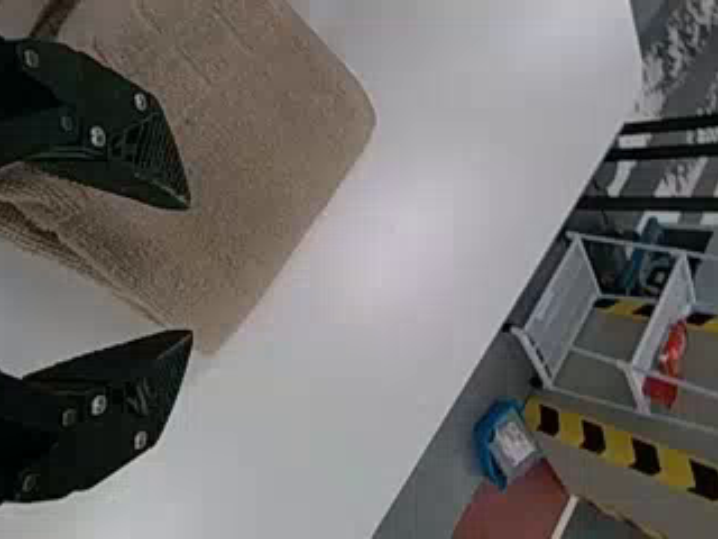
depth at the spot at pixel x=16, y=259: 8.7in.
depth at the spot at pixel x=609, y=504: 89.2in.
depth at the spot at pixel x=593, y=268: 92.9in.
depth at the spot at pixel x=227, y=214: 9.7in.
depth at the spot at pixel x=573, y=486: 94.3in.
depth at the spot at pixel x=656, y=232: 95.0in.
